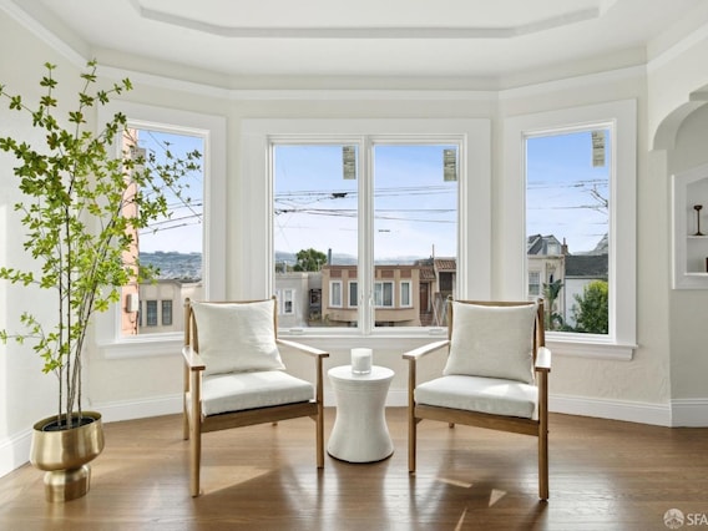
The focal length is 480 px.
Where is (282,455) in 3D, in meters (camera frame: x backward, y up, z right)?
(-2.75, -1.09, -0.41)

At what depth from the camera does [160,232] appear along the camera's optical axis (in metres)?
3.50

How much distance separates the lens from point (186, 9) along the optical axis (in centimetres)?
288

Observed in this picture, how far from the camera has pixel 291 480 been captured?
8.01 ft

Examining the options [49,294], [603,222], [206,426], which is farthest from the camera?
[603,222]

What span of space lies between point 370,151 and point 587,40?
1634mm

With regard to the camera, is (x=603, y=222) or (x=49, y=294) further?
(x=603, y=222)

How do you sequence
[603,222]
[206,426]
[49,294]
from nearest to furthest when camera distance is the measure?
1. [206,426]
2. [49,294]
3. [603,222]

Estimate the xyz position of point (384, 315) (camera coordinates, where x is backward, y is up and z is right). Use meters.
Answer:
(-3.79, -0.40, 0.24)

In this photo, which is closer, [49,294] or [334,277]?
[49,294]

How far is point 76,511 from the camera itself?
2.15m

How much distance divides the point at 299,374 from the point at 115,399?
4.28 ft

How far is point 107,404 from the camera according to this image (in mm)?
3298

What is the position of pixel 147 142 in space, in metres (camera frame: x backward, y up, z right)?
(-3.45, 0.89, -1.50)

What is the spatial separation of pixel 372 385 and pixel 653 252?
218cm

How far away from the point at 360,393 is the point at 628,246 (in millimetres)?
2148

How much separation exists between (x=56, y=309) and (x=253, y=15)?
2182 millimetres

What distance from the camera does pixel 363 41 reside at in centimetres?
316

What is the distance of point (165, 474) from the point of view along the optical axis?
99.2 inches

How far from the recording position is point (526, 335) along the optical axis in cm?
278

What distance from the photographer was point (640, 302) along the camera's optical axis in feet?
10.9

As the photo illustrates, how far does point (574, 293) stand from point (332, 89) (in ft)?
7.83

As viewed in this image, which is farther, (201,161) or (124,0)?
(201,161)
